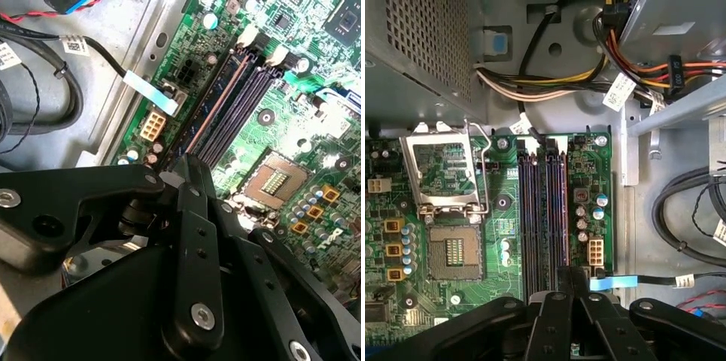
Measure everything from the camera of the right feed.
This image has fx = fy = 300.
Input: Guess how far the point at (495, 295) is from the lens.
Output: Its depth is about 22.6 cm.
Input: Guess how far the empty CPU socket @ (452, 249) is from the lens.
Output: Its depth is about 22.4 cm.
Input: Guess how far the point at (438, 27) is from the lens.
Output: Its depth is about 14.0 cm.
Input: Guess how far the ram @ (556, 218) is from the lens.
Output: Its depth is about 21.5 cm.
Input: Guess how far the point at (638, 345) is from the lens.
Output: Its depth is about 7.9 cm.
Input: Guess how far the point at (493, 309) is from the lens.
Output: Its depth is about 10.2 cm.
